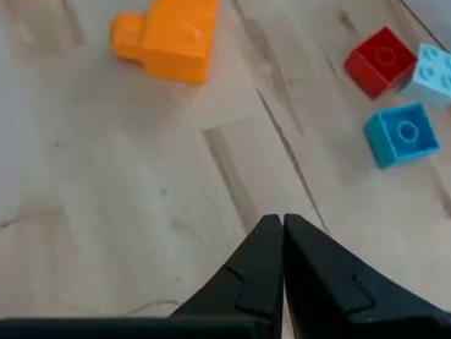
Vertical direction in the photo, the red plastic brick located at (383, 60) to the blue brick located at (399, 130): down.
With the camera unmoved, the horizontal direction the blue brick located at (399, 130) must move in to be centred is left.
